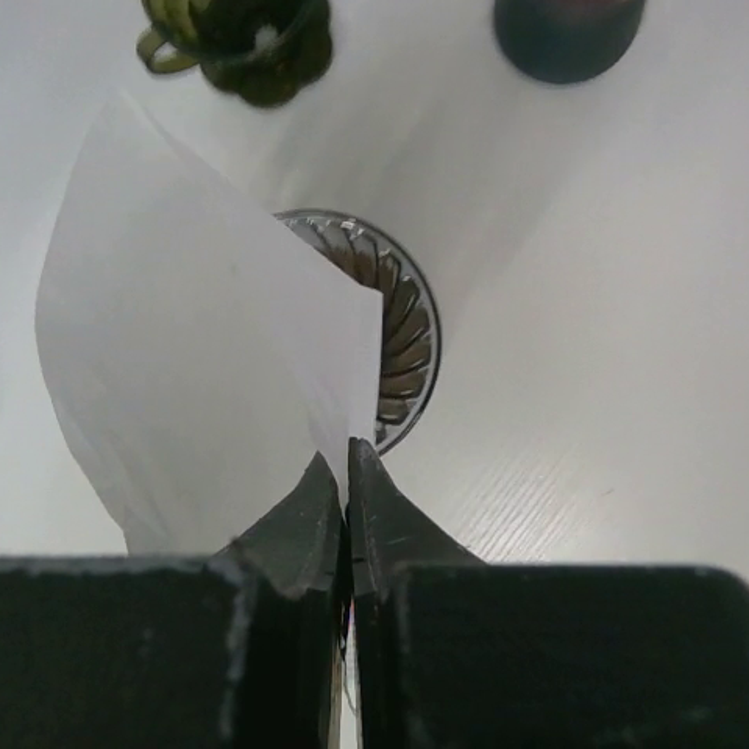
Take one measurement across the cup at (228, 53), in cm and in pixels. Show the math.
Real size ≈ 12.2 cm
Edge pixels: (138, 53), (331, 53)
Apparent size = 331 − 138 = 193 px
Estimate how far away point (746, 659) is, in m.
0.031
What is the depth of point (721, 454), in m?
0.384
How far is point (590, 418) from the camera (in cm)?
39.4
